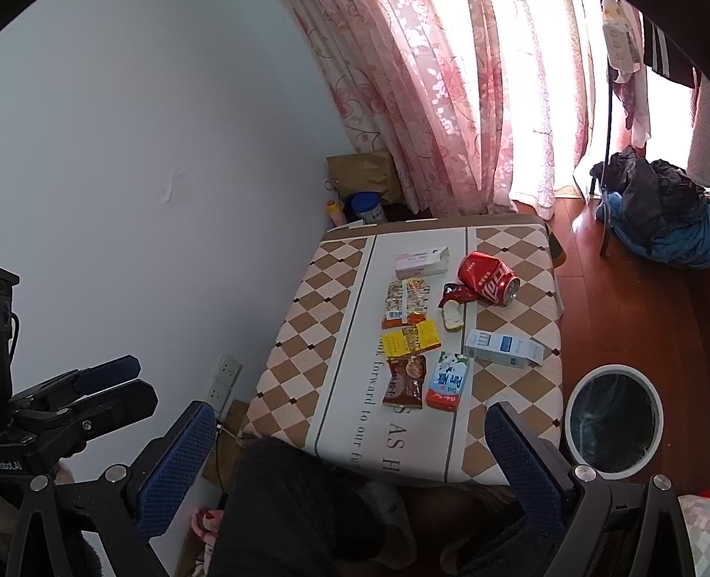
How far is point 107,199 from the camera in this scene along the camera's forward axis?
575mm

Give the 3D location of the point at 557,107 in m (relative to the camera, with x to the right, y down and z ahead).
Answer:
(0.735, -0.678, 0.862)

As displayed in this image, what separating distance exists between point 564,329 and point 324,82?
127.9 cm

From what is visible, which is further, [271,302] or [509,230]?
[271,302]

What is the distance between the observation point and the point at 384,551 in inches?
21.19

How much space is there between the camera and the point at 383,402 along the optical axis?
0.498 m

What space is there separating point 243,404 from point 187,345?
26.6cm

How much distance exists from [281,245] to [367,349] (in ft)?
2.333

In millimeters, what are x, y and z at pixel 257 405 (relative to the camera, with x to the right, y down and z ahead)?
(-193, 231, 588)

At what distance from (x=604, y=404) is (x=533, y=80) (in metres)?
1.005

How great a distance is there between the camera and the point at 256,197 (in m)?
1.046

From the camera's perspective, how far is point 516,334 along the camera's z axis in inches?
19.37

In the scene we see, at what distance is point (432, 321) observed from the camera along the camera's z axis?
563 millimetres

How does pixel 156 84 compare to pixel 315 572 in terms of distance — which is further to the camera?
pixel 156 84

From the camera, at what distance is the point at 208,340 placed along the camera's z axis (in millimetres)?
866

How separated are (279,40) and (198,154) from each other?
2.145 feet

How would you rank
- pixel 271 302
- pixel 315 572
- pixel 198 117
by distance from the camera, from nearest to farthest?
1. pixel 315 572
2. pixel 198 117
3. pixel 271 302

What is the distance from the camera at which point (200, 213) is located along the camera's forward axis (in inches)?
33.06

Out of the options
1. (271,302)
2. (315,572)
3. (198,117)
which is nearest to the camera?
(315,572)

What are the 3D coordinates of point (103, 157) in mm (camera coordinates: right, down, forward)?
(-600, -332, 547)

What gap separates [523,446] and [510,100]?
117.8 cm

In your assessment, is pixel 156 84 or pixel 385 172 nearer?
pixel 156 84

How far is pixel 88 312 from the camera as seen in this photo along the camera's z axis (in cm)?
54.2
